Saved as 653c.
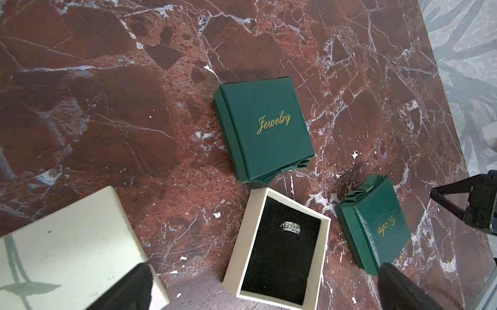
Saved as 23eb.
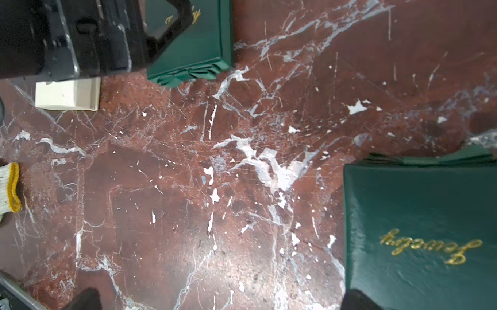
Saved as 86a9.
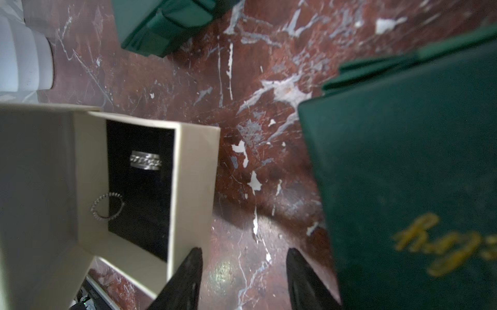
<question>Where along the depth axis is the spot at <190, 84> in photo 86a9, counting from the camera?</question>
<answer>about 13.7cm</answer>
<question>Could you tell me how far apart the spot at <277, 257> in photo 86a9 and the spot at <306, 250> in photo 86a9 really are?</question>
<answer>about 2.1cm</answer>
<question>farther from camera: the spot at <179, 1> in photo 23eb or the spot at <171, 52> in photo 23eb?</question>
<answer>the spot at <171, 52> in photo 23eb</answer>
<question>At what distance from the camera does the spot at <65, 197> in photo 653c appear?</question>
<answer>about 16.8cm</answer>
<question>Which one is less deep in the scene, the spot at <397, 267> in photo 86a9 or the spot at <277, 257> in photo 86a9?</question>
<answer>the spot at <397, 267> in photo 86a9</answer>
